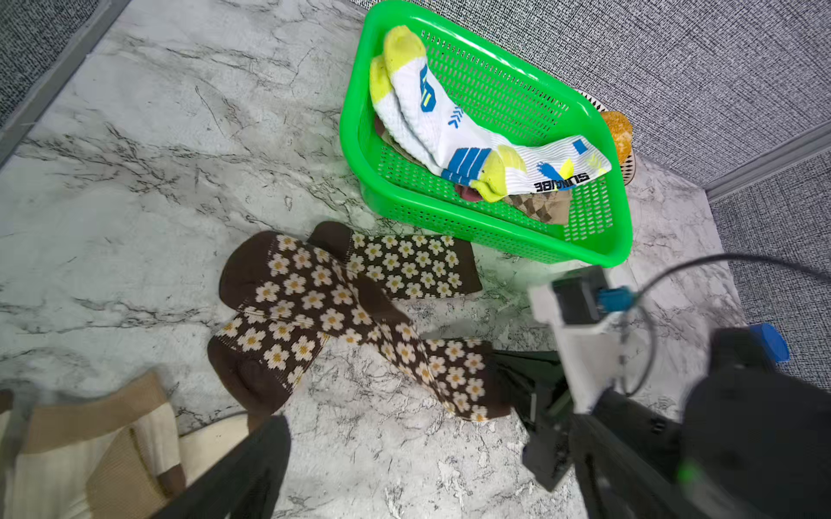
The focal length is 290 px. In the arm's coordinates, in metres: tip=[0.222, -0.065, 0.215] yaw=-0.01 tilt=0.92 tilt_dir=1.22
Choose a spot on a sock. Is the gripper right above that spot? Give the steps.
Sock: at (483, 163)
Going straight down, the gripper lands at: (337, 401)
Gap right in the image ≈ 0.140 m
Gap up in the image ≈ 0.249 m
Image right, in the arm's axes = (cos(yaw), sin(yaw)) = (cos(-0.01), sin(-0.01)) = (1.000, -0.010)
Image up, in the arm's axes = (-sin(yaw), cos(yaw)) = (0.010, 1.000)
Move = gap right × image right + gap up × image up = 0.140 × (1.000, -0.010) + 0.249 × (0.010, 1.000) = (0.142, 0.248) m
Goal = tip + move = (0.222, -0.065) + (0.142, 0.248) = (0.364, 0.183) m
Length of the move = √(0.142² + 0.248²) = 0.286 m
Lined up (within 0.02 m)? 0.286 ≥ 0.02, so no
